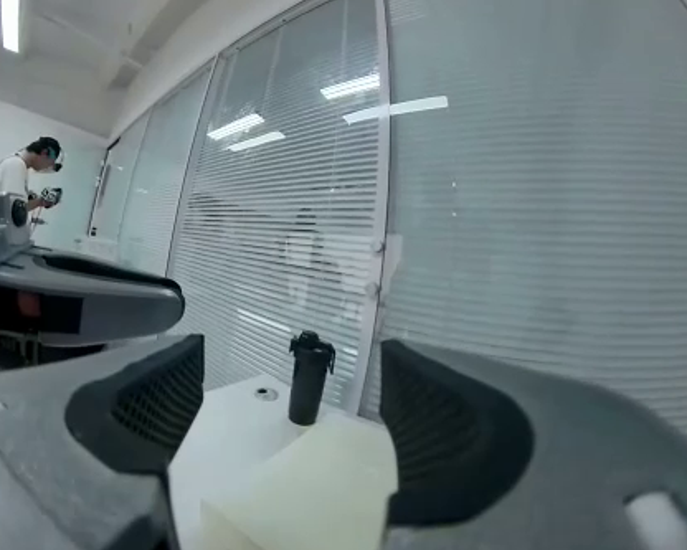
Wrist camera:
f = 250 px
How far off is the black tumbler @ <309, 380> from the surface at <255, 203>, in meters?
approximately 0.626 meters

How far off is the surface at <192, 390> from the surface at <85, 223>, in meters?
approximately 3.876 meters

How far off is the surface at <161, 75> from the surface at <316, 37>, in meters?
approximately 2.009 meters

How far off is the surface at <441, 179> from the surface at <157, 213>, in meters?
approximately 1.500 meters

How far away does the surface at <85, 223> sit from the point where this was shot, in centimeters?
approximately 210.6 centimeters

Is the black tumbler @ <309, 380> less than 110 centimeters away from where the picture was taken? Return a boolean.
true

